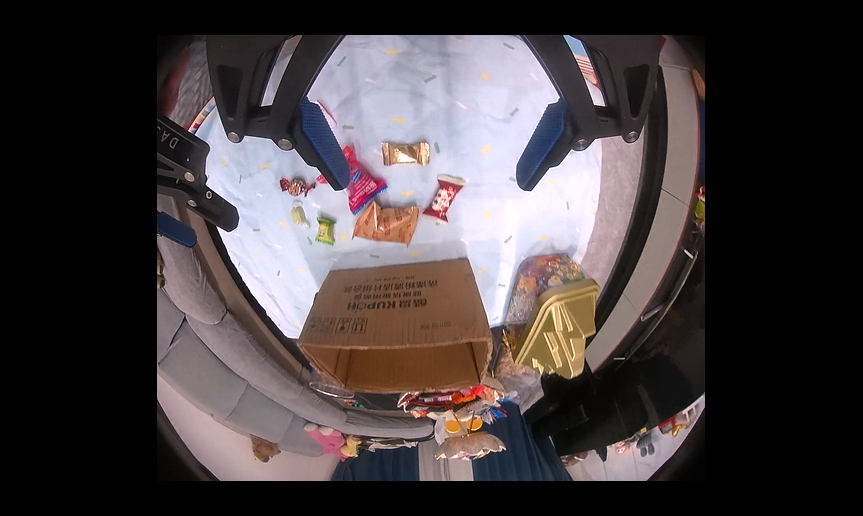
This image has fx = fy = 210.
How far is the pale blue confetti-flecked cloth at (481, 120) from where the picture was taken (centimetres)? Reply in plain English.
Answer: The z-distance from the camera to the pale blue confetti-flecked cloth at (481, 120) is 21.8 cm.
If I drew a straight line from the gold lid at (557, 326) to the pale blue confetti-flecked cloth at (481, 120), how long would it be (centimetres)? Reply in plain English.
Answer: distance from the gold lid at (557, 326) to the pale blue confetti-flecked cloth at (481, 120) is roughly 29.3 cm
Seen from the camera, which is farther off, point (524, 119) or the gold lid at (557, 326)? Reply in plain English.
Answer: Measured from the camera, the farther of point (524, 119) and the gold lid at (557, 326) is the gold lid at (557, 326).
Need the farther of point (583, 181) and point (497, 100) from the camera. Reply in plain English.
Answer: Comparing point (497, 100) and point (583, 181), the more distant object is point (583, 181).
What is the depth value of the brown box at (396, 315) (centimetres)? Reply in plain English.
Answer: The brown box at (396, 315) lies at roughly 23.1 cm from the camera.
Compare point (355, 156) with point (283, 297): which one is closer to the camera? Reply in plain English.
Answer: Checking point (355, 156) against point (283, 297), the one with less depth is point (355, 156).
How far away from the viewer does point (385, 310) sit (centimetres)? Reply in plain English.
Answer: The distance between the lens and point (385, 310) is 23.9 cm.
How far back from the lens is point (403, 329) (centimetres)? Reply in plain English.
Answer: From the look of it, point (403, 329) is 21.3 cm from the camera.
